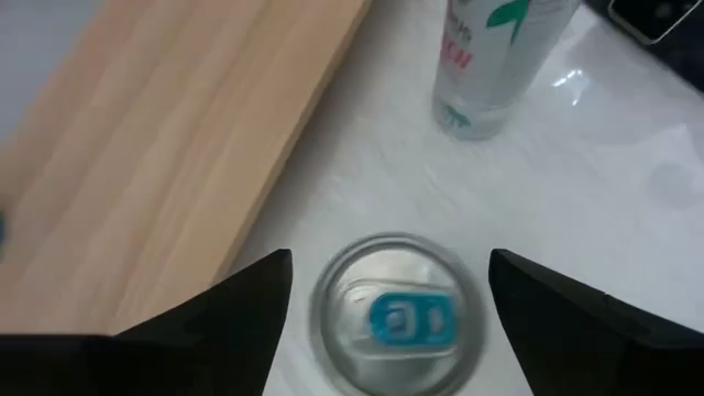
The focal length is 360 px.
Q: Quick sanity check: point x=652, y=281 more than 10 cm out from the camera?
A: yes
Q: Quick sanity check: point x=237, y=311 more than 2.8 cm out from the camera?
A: yes
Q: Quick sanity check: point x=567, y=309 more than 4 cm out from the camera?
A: yes
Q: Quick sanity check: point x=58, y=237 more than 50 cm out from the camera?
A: no
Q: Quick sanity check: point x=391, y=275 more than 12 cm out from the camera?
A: yes
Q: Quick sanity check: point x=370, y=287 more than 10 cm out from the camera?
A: yes
